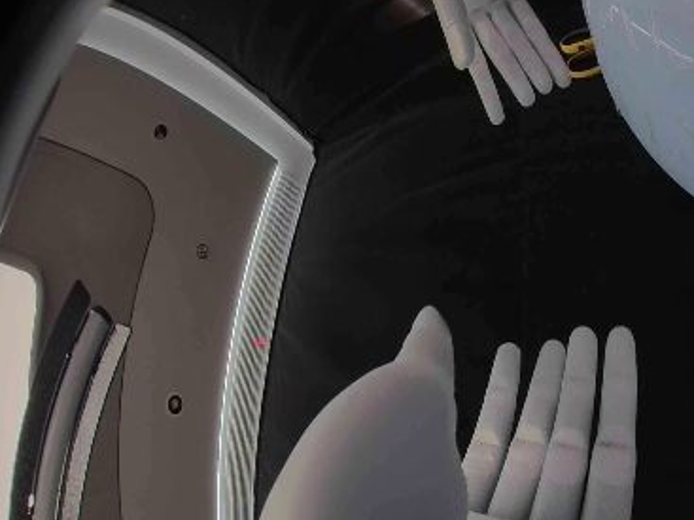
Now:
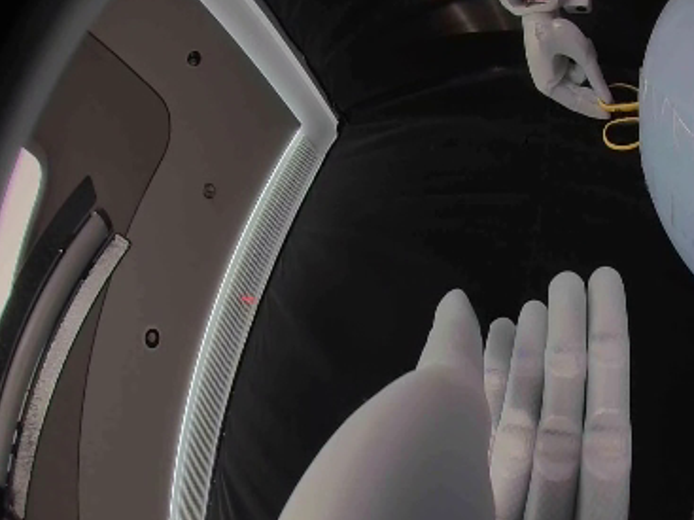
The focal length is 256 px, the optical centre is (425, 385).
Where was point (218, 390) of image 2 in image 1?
[247, 435]
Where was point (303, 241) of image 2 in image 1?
[302, 271]
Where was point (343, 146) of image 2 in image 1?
[322, 169]
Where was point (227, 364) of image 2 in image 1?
[251, 408]
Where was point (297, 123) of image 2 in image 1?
[274, 161]
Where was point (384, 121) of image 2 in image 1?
[357, 132]
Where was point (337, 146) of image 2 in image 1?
[317, 170]
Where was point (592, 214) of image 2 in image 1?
[579, 162]
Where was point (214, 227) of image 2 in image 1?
[214, 284]
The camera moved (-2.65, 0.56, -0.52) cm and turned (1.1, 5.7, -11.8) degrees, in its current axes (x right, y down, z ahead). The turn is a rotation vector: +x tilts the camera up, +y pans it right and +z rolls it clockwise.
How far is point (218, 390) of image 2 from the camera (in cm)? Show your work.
Same point in image 1: (247, 435)
Lens distortion: too large to triangulate
Depth by eye ≈ 108.7 cm
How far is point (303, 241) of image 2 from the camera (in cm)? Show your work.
Same point in image 1: (302, 271)
Lens distortion: too large to triangulate
Depth by eye ≈ 114.1 cm
